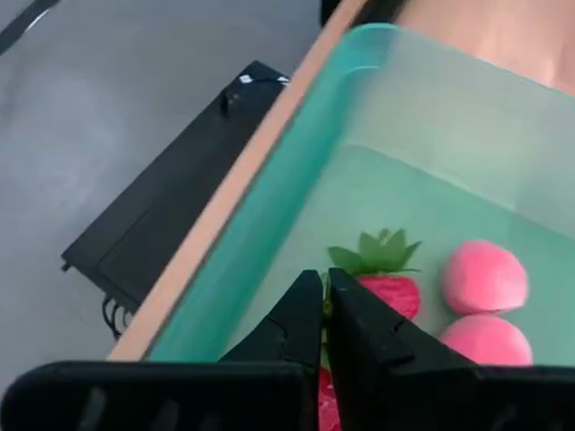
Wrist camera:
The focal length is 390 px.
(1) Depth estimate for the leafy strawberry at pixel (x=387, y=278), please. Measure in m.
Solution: 0.165 metres
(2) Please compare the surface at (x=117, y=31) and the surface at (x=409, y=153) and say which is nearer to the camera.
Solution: the surface at (x=409, y=153)
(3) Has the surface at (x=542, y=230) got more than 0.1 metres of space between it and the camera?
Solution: yes
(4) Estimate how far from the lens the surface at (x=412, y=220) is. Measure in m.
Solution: 0.188 metres
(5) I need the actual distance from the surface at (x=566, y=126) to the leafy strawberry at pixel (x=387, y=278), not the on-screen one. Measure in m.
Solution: 0.096 metres
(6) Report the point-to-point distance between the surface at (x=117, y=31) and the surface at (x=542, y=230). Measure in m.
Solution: 1.513 metres
